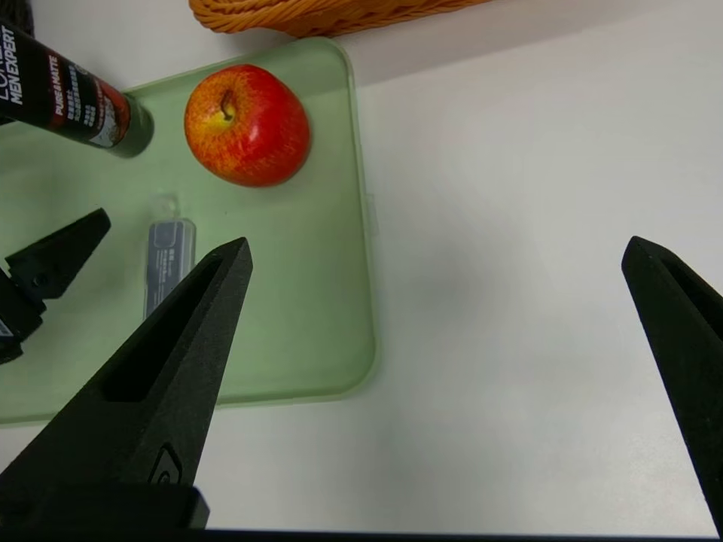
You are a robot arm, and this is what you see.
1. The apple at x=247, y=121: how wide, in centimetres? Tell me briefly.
The width of the apple at x=247, y=121 is 8.3 centimetres.
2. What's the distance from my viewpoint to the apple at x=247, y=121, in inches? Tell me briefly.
The apple at x=247, y=121 sits 12.0 inches from the camera.
